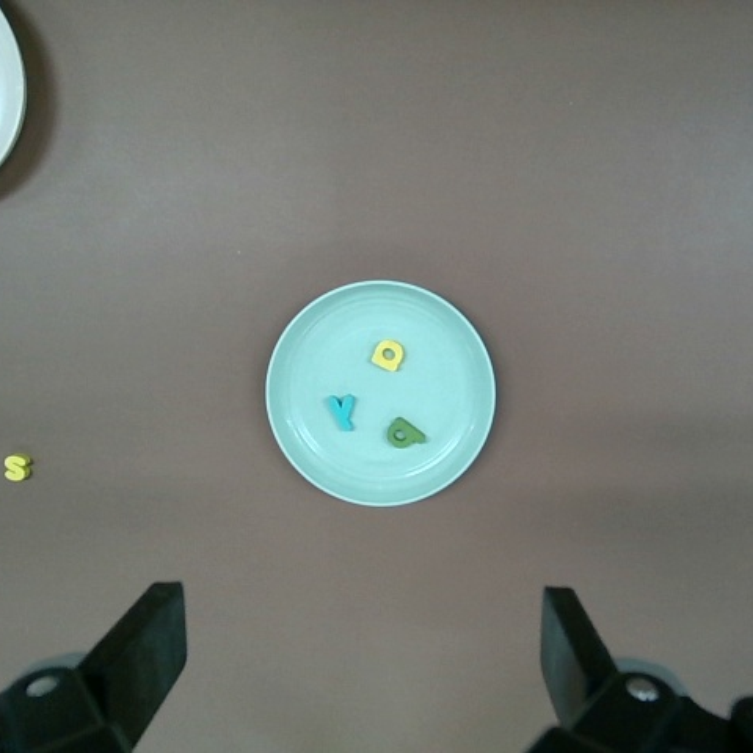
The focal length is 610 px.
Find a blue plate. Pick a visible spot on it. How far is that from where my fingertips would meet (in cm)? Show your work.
Where the fingertips would meet: pixel (368, 600), depth ~ 16.4 cm
Blue plate: pixel (347, 446), depth ~ 55.5 cm
Ahead = object depth - fingertip depth = 55.5 - 16.4 = 39.1 cm
Right of the fingertips ~ -4.5 cm
Down from the fingertips ~ 0.2 cm
Straight-line distance = sqrt(ahead**2 + right**2 + down**2) = sqrt(39.1**2 + (-4.5)**2 + 0.2**2) = 39.4 cm
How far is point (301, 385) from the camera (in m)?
0.542
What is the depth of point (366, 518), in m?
0.572
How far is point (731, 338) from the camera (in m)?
0.533
